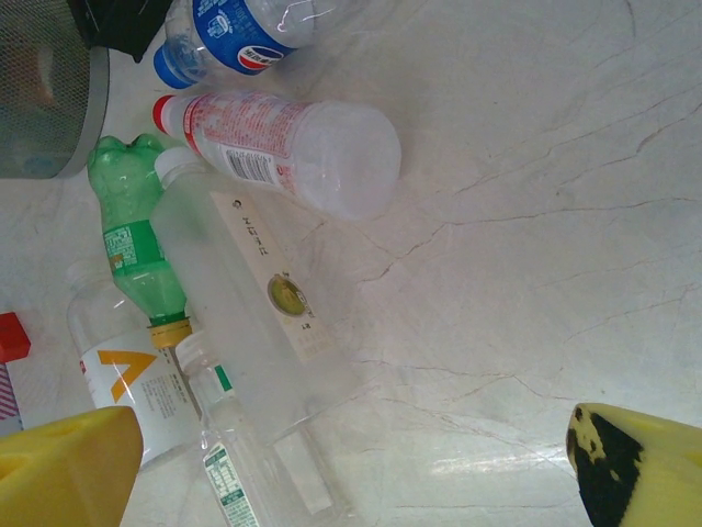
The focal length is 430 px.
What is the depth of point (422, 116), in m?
0.232
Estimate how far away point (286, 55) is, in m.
0.254
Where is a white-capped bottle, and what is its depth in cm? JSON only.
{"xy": [137, 376], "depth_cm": 33.5}
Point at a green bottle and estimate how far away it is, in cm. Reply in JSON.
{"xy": [125, 183], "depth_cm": 30.9}
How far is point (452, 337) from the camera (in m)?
0.237
